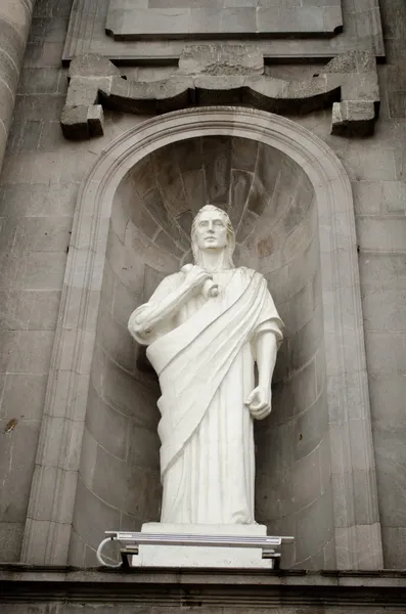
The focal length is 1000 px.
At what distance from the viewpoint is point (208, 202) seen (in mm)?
11727

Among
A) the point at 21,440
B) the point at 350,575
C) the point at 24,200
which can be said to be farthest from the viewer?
the point at 24,200

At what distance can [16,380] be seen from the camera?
9117 millimetres

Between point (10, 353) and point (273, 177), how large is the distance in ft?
12.3

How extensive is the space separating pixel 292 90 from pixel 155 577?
617cm

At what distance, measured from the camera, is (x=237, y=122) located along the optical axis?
1124cm

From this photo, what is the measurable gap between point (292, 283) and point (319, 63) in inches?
118

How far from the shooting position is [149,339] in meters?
9.20

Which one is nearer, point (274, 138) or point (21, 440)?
point (21, 440)

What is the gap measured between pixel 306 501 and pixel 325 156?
3.85 meters

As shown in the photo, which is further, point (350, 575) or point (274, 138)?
point (274, 138)

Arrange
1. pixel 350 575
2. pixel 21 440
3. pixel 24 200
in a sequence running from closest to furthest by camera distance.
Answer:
pixel 350 575 → pixel 21 440 → pixel 24 200

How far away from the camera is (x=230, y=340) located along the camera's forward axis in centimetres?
894

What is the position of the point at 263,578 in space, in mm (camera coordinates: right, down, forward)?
(428, 1928, 7086)

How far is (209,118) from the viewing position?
11.3m

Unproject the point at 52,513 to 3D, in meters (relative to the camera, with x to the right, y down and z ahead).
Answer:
(-1.23, 1.69, 8.16)

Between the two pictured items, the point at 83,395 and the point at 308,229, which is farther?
the point at 308,229

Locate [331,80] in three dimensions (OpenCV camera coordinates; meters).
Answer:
(1.45, -2.56, 11.27)

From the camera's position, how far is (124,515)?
906cm

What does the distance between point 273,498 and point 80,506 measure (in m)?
1.91

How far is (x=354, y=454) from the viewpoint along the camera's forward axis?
8445 mm

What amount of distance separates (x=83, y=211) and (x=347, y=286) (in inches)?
112

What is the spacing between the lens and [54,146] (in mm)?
11125
